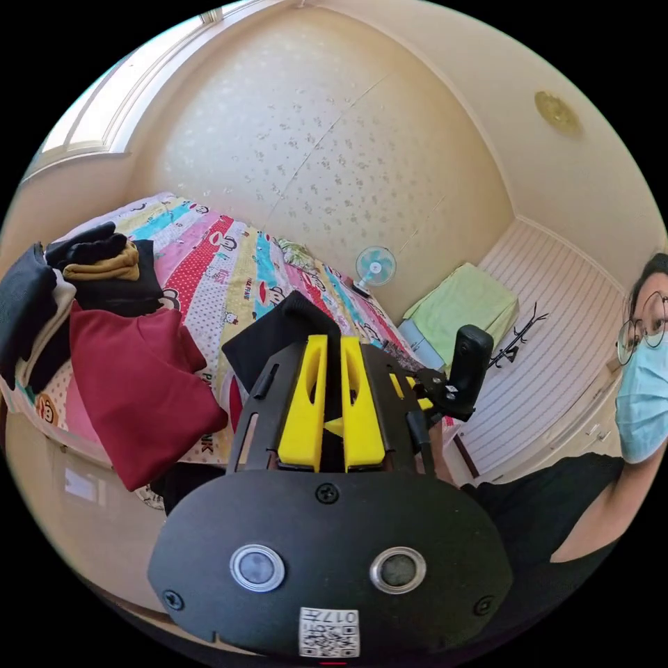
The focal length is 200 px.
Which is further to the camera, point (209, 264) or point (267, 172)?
point (267, 172)

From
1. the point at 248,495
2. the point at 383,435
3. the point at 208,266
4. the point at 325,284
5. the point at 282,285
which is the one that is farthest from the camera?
the point at 325,284

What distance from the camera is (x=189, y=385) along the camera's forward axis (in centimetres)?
28.2

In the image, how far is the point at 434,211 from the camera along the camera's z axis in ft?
5.70

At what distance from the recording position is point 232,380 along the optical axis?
0.44 metres

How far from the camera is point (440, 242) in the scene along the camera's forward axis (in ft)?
6.61

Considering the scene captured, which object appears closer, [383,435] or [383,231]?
[383,435]

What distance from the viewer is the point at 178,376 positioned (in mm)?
274

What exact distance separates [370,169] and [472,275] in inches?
70.82

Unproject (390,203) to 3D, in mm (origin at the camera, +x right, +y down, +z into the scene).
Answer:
(513, -1341, 1614)

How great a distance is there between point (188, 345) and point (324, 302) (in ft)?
3.01

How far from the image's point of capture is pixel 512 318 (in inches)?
68.48

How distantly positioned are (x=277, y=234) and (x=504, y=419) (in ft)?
10.41

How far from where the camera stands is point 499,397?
71.61 inches

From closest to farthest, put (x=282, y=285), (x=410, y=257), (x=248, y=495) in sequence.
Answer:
(x=248, y=495)
(x=282, y=285)
(x=410, y=257)

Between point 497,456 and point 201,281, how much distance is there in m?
3.13

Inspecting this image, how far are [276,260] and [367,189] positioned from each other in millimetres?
1129

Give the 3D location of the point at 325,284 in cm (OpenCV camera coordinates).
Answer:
(-9.3, -43.4, 148.6)

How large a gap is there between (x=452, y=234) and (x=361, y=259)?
4.327ft

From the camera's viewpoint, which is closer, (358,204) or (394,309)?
(358,204)

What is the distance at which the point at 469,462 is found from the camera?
6.352 ft

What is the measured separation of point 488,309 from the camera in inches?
73.62

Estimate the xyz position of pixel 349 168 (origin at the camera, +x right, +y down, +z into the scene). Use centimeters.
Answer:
(10.4, -151.3, 133.6)
